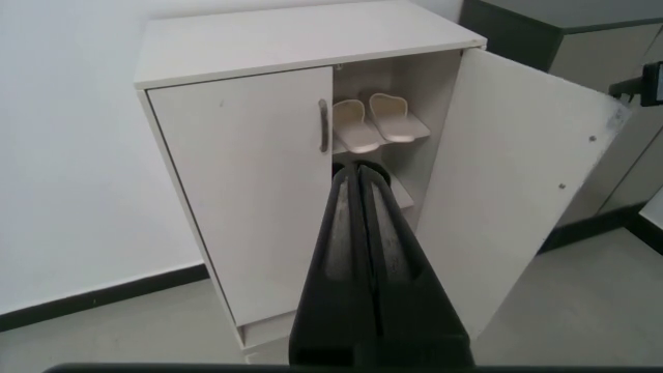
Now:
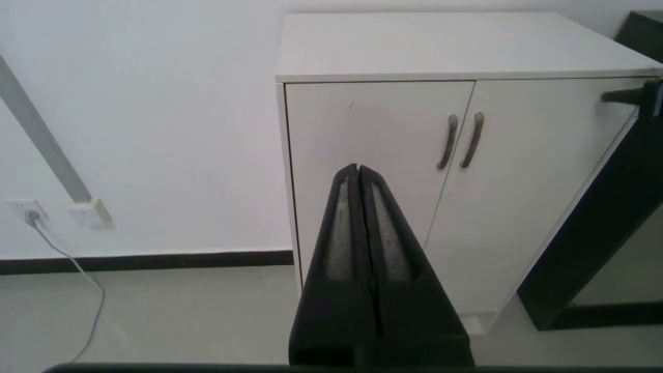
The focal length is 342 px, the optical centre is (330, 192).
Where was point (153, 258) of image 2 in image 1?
[61, 303]
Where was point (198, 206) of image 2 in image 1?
[101, 236]
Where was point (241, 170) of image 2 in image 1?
[142, 189]
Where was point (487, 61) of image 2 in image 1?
[341, 47]
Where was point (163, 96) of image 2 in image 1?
[29, 124]
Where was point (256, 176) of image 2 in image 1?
[159, 193]
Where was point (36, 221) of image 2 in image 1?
out of view
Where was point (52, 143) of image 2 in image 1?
out of view
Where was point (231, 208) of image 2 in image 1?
[140, 231]
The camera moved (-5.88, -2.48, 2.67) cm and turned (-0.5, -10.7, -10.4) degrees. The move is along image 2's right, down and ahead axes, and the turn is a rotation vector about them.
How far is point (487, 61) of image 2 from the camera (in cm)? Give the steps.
Same point in image 1: (341, 47)
Lens distortion: small
Without the rotation = (341, 47) rotated by (0.5, 10.7, 10.4) degrees = (433, 49)
Disparity in x = 433 − 487 = -54 px
Pixels from centre = 433 − 330 = 103 px
Depth = (focal length × move right − pixels from centre × move ahead) / disparity = (342 × (-5.88) − 103 × 2.67) / (-54) = (-2010.96 − 275.01) / (-54) = -2285.97 / (-54) = 42.3 cm
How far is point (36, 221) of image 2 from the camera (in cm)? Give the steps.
Same point in image 1: out of view, so can't triangulate
Depth ≈ 87.0 cm
